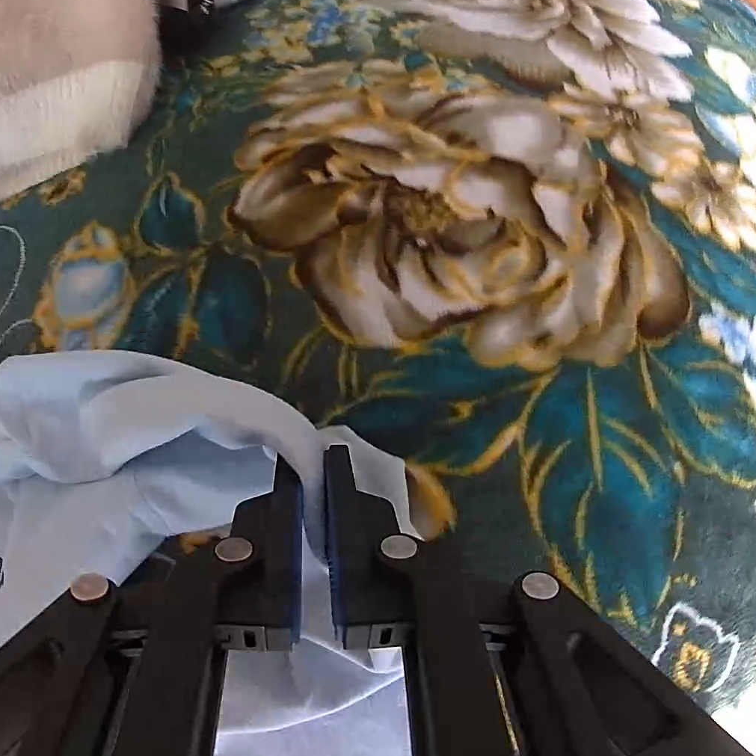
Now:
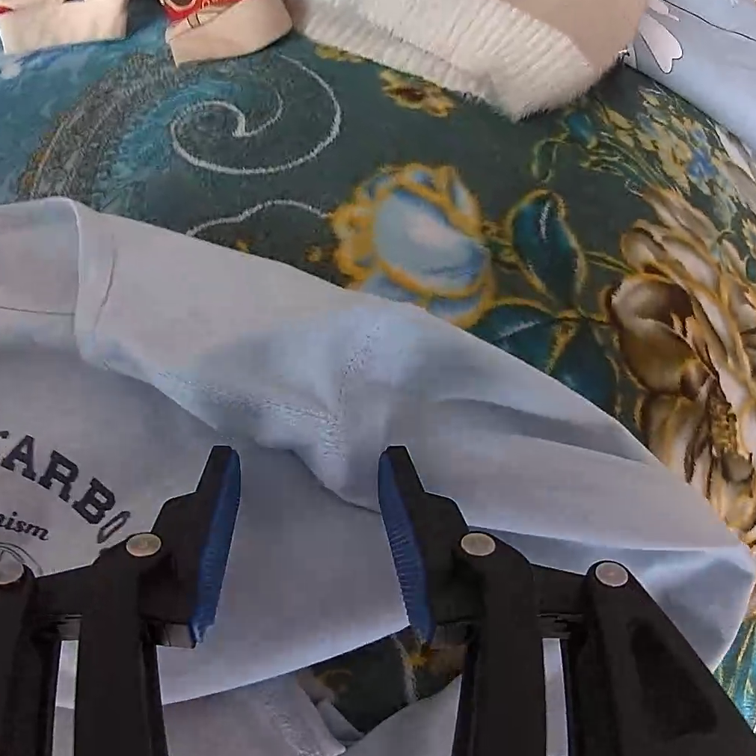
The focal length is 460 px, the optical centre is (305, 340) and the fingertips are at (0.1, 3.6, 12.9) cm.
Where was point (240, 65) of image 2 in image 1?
out of view
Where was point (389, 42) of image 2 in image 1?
[33, 166]
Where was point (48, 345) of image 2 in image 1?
out of view
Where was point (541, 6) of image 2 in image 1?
[89, 53]
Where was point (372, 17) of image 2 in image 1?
[14, 159]
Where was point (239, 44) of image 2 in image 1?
out of view
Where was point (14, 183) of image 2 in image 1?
out of view
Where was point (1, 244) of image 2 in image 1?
out of view
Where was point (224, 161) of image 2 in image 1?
out of view
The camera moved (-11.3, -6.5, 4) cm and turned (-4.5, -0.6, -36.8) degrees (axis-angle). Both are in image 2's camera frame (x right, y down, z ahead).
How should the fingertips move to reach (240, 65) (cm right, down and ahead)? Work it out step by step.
In image 1: out of view, so can't triangulate
Estimated depth: about 20.9 cm
Right of the camera: about -3.4 cm
Down from the camera: about -14.5 cm
Offset = (right, down, depth) - fingertips = (-3.4, -14.5, 20.9) - (0.1, 3.6, 12.9) = (-3.5, -18.1, 8.0) cm
Between the fingers? no
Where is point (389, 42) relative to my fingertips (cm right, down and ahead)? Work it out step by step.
In image 1: (33, 166)
Lens distortion: too large to triangulate
Estimated depth: about 20.4 cm
Right of the camera: about 4.5 cm
Down from the camera: about -15.8 cm
Offset = (right, down, depth) - fingertips = (4.5, -15.8, 20.4) - (0.1, 3.6, 12.9) = (4.4, -19.4, 7.5) cm
Between the fingers? no
